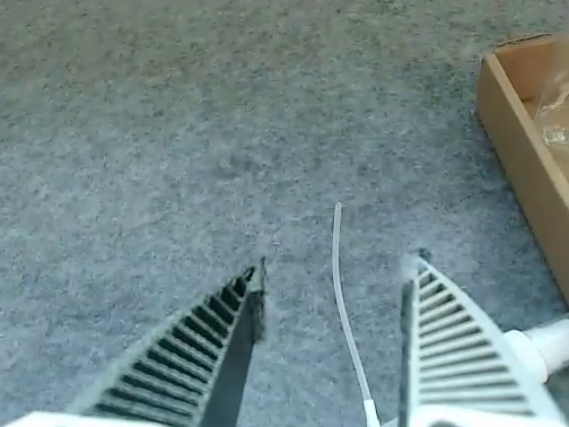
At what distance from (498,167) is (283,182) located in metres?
0.113

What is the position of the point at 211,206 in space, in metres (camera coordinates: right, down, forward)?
(-0.040, -0.004, 0.279)

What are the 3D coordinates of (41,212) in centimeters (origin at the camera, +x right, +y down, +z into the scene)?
(-14.1, 0.0, 29.4)

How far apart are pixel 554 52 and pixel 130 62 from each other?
0.265 meters

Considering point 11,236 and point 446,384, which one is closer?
point 446,384

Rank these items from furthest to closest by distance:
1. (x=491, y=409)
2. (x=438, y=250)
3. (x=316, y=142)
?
(x=316, y=142) → (x=438, y=250) → (x=491, y=409)

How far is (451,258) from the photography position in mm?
243

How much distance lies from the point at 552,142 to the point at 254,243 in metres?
0.164

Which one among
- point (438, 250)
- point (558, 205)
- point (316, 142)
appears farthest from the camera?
point (316, 142)

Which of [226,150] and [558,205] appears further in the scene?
[226,150]

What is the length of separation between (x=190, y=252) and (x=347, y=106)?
12.8 centimetres

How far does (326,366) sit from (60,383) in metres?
0.123

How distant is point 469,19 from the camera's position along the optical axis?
332 millimetres

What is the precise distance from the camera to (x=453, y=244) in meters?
0.246

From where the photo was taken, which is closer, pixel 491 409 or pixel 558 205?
pixel 491 409

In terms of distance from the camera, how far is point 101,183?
0.299 meters

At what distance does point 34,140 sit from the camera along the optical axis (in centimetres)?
32.7

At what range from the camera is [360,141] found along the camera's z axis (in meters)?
0.289

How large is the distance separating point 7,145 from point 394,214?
249 millimetres

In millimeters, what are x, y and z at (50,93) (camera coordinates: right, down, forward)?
(-162, -83, 351)

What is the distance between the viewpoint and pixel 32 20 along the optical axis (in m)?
0.403

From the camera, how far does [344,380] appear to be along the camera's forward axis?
220 mm

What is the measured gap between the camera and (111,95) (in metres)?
0.341
